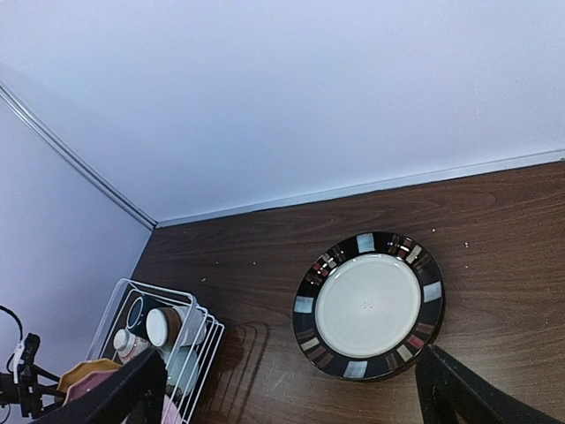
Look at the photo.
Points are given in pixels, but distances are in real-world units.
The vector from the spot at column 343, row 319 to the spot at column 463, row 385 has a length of 36.0cm.
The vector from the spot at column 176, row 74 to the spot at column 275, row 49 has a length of 19.2cm.
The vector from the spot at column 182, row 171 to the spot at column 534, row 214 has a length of 71.7cm.
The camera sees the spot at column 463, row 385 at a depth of 6.3cm.
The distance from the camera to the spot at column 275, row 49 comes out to 39.4cm.
